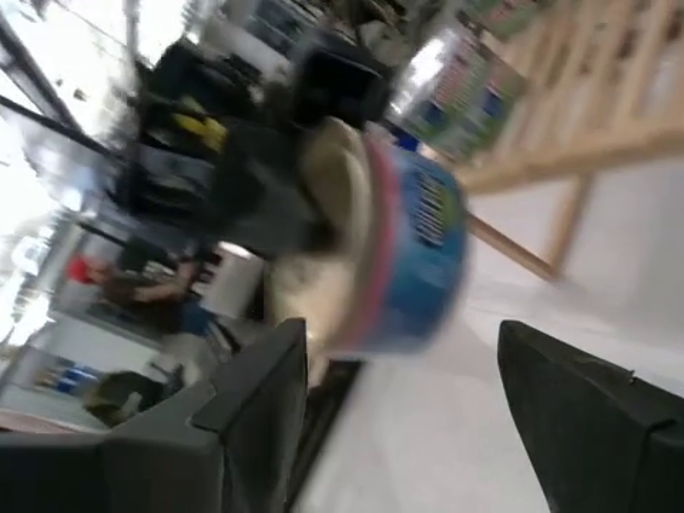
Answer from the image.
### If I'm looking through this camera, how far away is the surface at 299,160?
Measured from the camera, the surface at 299,160 is 0.201 m away.

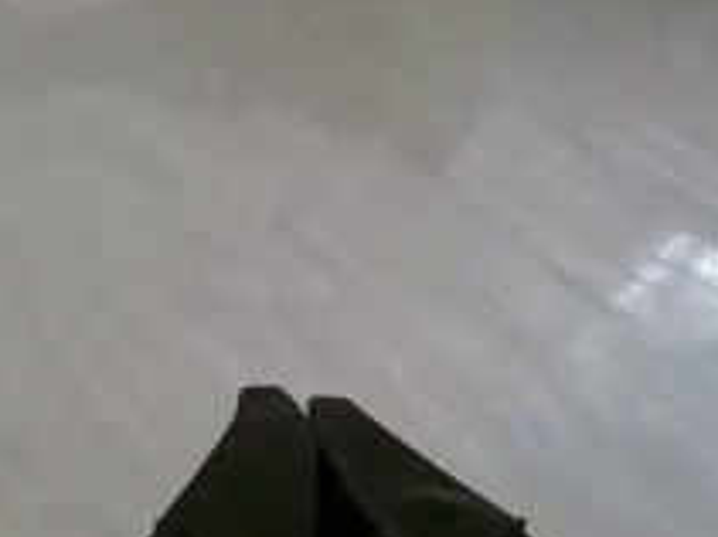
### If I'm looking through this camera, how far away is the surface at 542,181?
Measured from the camera, the surface at 542,181 is 0.224 m away.

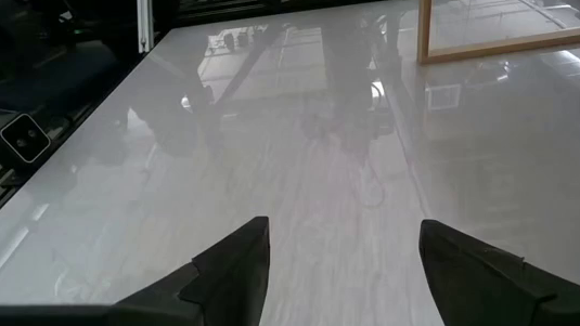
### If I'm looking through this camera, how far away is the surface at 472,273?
Measured from the camera, the surface at 472,273 is 0.074 m away.

